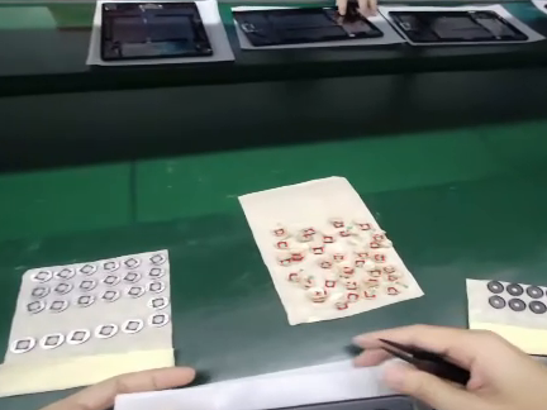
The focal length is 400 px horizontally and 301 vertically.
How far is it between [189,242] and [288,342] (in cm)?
15.4

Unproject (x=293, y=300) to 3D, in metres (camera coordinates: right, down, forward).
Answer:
(0.019, 0.109, 0.348)

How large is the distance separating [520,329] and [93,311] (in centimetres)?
35.6

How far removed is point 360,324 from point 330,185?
0.197 metres

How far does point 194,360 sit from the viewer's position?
323 millimetres

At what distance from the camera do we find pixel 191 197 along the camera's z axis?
0.445 metres

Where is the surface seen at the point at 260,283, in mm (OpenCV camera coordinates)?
(-9, 92, 365)

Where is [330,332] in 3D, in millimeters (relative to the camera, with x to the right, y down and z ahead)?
(48, 139, 327)

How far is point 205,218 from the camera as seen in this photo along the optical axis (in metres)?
0.423

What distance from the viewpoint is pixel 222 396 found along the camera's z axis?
0.854 feet

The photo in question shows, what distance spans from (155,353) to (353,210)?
23.8cm

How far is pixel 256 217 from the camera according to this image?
0.416 m

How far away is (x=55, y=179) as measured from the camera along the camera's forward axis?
482 millimetres

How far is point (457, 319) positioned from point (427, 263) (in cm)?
7.1

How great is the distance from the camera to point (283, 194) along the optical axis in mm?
436

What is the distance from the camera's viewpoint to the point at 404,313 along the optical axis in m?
0.333

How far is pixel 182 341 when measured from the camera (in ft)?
1.102

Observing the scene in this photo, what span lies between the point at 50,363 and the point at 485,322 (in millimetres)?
341
